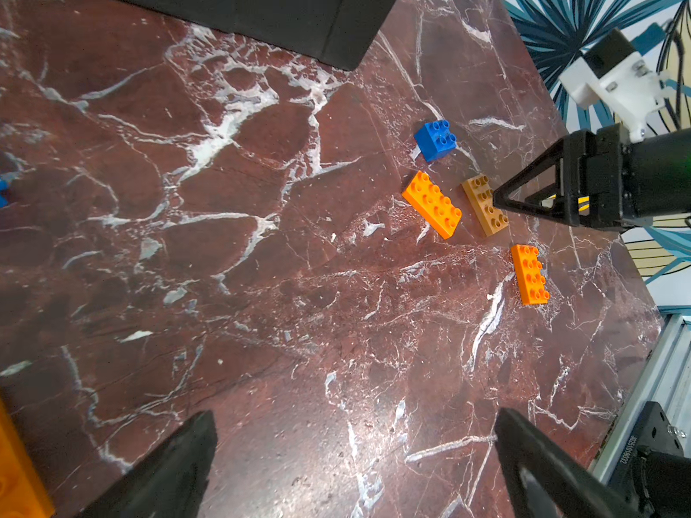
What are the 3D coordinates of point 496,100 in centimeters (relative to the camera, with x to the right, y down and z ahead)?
(21.8, -21.3, 41.0)

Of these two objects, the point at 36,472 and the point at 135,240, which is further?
the point at 135,240

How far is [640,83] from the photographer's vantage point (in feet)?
0.72

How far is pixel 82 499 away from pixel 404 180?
0.996 ft

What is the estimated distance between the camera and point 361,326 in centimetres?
23.2

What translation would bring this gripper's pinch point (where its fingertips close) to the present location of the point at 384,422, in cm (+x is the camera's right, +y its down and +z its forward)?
(2.7, 6.6, 12.4)

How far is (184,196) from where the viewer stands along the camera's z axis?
0.661ft

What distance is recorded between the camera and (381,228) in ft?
0.87

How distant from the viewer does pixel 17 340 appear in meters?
0.15

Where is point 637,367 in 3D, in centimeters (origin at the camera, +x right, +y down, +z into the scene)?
(40.6, 14.2, 39.0)

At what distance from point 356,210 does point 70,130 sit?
198mm

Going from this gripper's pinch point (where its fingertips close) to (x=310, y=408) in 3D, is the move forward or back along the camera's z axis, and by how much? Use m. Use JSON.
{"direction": "forward", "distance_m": 0.105}

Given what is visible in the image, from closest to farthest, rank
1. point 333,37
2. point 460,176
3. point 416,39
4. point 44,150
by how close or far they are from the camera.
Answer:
point 44,150
point 333,37
point 460,176
point 416,39

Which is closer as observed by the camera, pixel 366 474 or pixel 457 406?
pixel 366 474

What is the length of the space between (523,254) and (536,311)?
0.06m

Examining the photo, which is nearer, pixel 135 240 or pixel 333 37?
pixel 135 240

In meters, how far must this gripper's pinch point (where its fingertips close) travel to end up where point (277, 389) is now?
0.12

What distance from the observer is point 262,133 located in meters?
0.24

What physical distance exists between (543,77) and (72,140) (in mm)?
693

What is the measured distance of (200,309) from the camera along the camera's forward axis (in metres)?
0.19

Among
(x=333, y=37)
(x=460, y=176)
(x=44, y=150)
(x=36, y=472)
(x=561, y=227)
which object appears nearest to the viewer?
(x=36, y=472)

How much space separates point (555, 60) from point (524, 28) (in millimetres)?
85

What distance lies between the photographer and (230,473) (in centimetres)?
17.3

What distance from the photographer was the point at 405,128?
12.31 inches

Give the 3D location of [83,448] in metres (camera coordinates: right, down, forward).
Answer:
(-0.132, 0.090, 0.151)

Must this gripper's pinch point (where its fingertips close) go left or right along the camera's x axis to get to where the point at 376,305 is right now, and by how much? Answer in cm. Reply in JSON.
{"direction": "right", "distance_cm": 2.4}

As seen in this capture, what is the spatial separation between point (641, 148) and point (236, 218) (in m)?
0.30
